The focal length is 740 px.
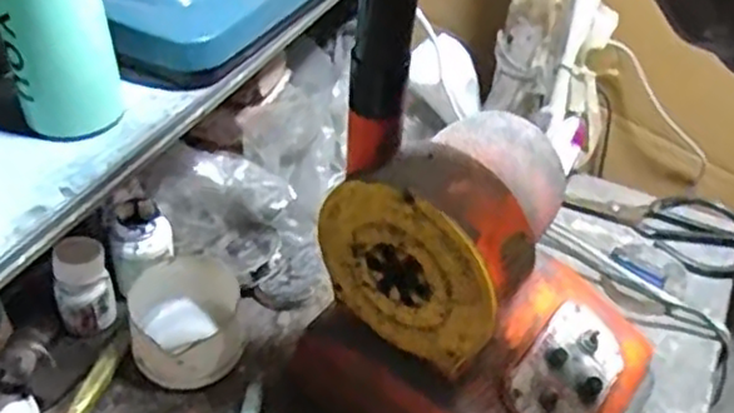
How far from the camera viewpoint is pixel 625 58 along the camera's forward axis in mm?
767

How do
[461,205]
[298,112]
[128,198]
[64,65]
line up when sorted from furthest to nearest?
[298,112], [128,198], [64,65], [461,205]

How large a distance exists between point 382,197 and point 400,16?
0.350 feet

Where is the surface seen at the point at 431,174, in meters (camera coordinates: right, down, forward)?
(0.038, -0.019, 0.438)

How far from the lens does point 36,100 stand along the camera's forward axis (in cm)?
48.9

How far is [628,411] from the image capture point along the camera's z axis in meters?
0.564

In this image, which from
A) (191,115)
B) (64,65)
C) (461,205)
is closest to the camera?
(461,205)

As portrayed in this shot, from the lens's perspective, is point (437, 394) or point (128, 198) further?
point (128, 198)

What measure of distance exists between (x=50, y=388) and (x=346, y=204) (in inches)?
11.55

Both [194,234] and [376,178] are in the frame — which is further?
[194,234]

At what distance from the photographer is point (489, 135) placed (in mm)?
489

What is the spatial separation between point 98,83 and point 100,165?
7.2 centimetres

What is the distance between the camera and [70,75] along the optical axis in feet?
1.638

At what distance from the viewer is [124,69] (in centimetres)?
53.5

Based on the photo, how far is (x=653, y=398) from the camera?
603mm

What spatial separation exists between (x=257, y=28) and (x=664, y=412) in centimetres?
44.2

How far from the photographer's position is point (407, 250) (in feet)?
1.485

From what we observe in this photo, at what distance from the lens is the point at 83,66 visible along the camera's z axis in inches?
19.82

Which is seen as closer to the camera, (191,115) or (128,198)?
(191,115)

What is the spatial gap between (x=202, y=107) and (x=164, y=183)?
105mm

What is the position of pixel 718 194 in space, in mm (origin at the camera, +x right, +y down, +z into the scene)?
(382, -13, 807)

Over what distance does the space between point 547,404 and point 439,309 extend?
0.120m

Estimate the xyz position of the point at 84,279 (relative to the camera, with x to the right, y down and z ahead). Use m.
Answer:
(-0.219, 0.057, 0.575)
